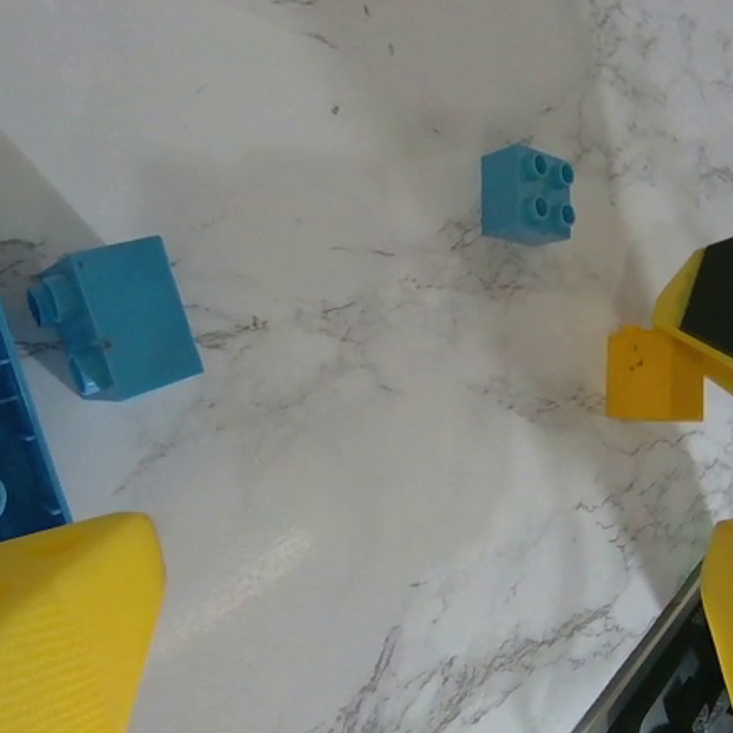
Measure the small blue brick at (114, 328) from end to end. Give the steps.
Physical span ≈ 3.0 cm
Endpoints: (89, 252), (136, 395)
Apparent span = √((136 − 89)² + (395 − 252)²) = 151 px
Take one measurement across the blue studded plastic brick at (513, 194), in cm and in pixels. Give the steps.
Physical span ≈ 3.5 cm
Endpoints: (482, 194), (569, 194)
Apparent span = 569 − 482 = 87 px
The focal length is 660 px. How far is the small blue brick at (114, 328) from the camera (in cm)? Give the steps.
Distance from the camera = focal length × physical span ÷ apparent span = 660 × 3.0 ÷ 151 = 13.1 cm
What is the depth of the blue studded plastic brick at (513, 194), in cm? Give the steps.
Distance from the camera = focal length × physical span ÷ apparent span = 660 × 3.5 ÷ 87 = 26.6 cm
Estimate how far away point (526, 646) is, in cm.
25.9
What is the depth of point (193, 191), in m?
0.178
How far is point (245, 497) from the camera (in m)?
0.184
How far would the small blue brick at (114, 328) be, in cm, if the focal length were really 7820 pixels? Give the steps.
Distance from the camera = focal length × physical span ÷ apparent span = 7820 × 3.0 ÷ 151 = 155.4 cm
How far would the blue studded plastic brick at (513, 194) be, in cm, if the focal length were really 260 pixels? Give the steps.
Distance from the camera = focal length × physical span ÷ apparent span = 260 × 3.5 ÷ 87 = 10.5 cm
